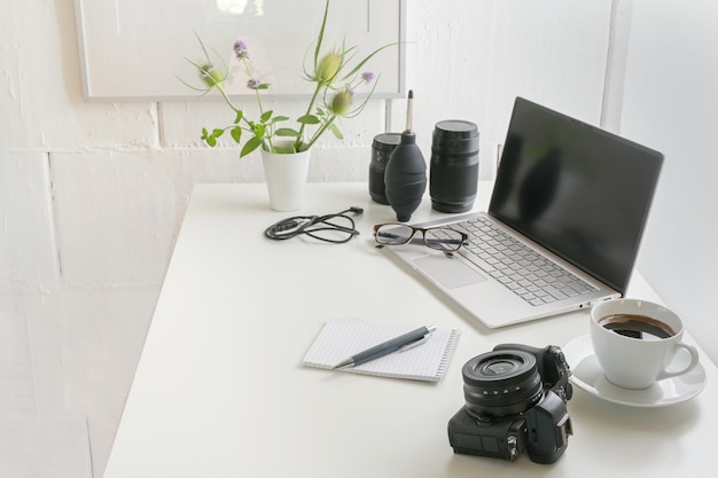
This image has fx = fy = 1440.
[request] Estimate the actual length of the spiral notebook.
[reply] Approximately 0.15 metres.
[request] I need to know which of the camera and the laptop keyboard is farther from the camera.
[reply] The laptop keyboard lies farther out.
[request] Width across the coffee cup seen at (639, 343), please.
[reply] 0.09 metres
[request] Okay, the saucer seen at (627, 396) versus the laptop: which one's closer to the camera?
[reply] The nearer one is the saucer.
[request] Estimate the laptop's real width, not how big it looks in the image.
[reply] Somewhere near 0.30 metres.
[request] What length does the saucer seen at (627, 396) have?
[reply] It comes to about 0.14 metres.
